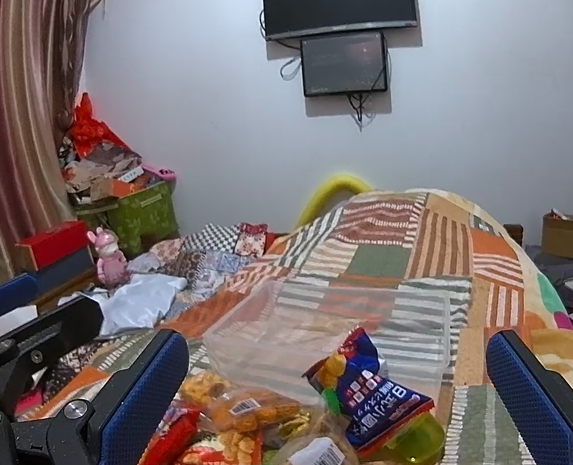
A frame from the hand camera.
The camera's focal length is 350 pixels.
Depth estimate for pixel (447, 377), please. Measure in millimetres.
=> 344 mm
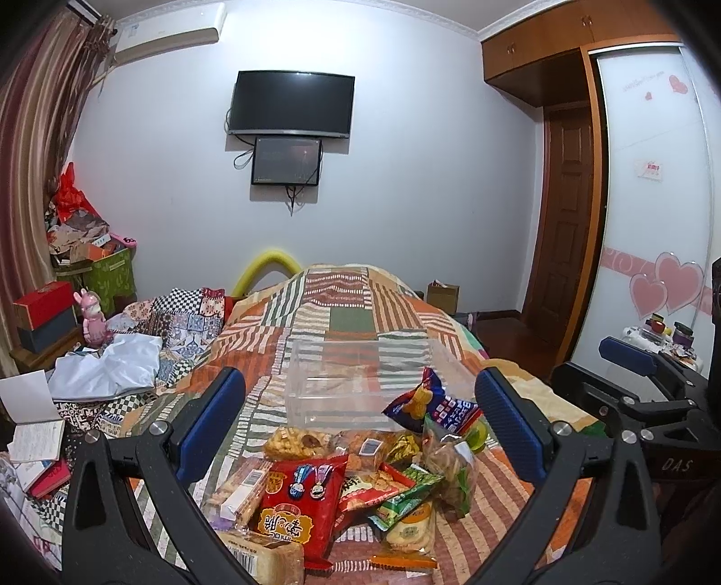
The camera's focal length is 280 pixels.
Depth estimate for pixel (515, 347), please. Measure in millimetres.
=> 1840 mm
